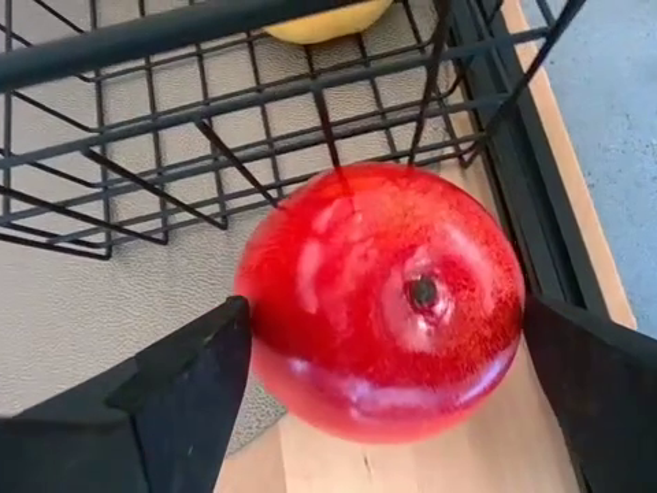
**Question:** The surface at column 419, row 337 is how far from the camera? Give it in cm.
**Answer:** 9.5

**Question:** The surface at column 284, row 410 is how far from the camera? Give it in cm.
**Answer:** 16.1

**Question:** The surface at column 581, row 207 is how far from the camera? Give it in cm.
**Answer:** 16.1

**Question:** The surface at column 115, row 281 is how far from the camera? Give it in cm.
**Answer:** 18.8

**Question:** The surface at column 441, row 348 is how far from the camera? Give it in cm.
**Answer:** 9.5

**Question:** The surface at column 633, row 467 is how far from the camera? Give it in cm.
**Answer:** 7.0

